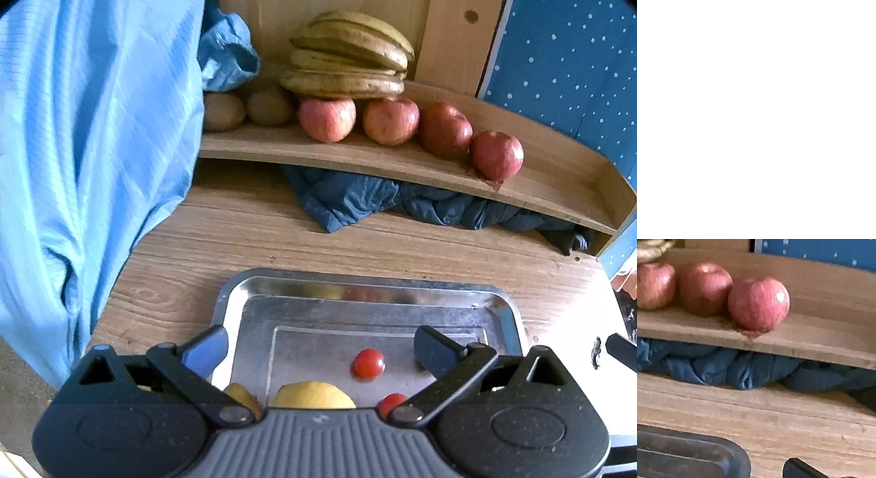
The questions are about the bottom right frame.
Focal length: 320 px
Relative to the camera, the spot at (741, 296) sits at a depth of 339 millimeters.
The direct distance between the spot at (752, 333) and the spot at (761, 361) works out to 33 millimeters.
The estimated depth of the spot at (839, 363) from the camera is 341 millimeters.
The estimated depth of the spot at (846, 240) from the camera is 381 millimeters.
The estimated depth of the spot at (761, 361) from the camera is 361 millimeters.
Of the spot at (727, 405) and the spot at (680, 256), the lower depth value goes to the spot at (727, 405).
